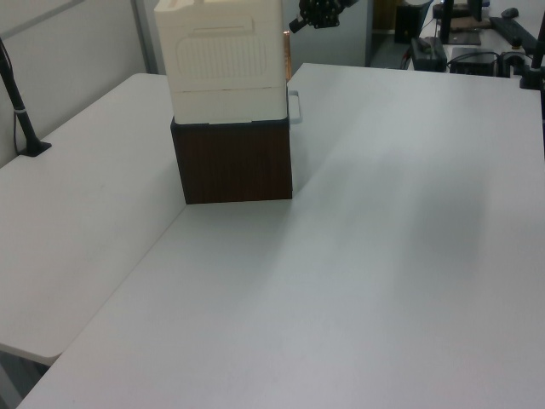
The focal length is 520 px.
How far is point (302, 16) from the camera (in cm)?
115.0
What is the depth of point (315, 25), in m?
1.171
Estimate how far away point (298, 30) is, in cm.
117.5
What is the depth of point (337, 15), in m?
1.170
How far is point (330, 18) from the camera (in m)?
1.173
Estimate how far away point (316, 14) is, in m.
1.153
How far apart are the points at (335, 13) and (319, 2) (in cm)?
5.1
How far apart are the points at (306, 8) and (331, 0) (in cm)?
5.7
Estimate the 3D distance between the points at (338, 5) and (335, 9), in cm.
1.1
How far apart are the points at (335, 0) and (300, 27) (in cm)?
9.8
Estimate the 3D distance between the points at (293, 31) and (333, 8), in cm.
10.2
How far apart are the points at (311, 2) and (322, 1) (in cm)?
3.4
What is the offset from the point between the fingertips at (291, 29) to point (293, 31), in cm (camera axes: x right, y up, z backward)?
0.4, -0.6, 0.7
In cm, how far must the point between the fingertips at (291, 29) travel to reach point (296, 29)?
1.5
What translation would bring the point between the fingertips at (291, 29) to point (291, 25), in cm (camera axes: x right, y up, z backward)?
-0.1, 0.4, 1.6
